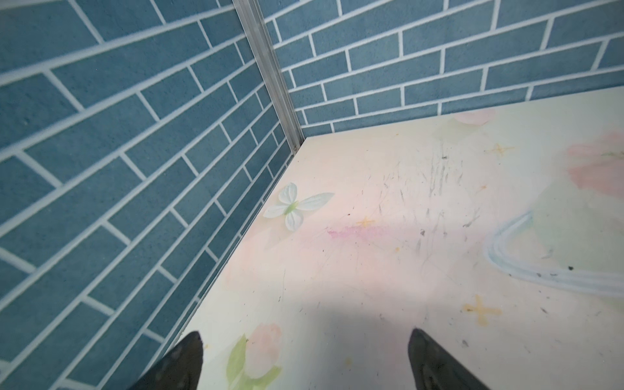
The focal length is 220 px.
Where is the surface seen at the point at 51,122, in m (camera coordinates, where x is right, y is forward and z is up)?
(-0.238, 0.206, 0.081)

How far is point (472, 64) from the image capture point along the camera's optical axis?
1.185ft

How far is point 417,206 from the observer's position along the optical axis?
0.27 meters

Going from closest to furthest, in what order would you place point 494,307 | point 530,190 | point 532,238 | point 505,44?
1. point 494,307
2. point 532,238
3. point 530,190
4. point 505,44

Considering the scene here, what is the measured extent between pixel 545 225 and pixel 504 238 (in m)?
0.04

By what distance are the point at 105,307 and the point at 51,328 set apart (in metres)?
0.04

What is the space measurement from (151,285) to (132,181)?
0.13 m

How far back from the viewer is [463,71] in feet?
1.22

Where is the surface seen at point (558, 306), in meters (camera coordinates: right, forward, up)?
(0.191, 0.163, -0.064)

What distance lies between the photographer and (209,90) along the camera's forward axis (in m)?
0.35

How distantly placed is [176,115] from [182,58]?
0.08 meters

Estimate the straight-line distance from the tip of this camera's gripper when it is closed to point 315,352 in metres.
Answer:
0.12

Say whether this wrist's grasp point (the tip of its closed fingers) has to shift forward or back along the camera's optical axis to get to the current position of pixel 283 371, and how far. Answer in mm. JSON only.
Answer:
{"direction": "forward", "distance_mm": 102}

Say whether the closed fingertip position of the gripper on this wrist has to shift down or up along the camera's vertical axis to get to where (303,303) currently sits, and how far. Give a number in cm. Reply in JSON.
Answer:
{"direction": "down", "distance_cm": 4.0}

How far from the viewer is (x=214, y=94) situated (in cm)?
36.3

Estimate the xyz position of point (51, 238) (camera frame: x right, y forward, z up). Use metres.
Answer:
(-0.239, 0.207, -0.021)

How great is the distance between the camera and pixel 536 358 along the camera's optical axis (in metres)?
0.15

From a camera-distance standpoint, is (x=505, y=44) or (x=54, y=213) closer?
(x=54, y=213)

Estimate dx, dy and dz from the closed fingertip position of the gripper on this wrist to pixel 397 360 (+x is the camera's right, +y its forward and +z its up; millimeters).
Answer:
(75, 79, -58)

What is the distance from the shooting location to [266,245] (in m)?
0.32

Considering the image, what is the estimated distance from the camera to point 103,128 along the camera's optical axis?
240mm

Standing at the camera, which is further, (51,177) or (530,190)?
(530,190)

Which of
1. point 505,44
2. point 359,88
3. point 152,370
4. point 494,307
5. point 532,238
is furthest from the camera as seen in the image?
point 359,88

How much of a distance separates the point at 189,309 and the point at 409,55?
1.762 ft

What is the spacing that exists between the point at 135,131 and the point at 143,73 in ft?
0.23

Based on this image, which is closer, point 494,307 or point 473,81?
point 494,307

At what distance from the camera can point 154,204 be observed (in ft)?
0.94
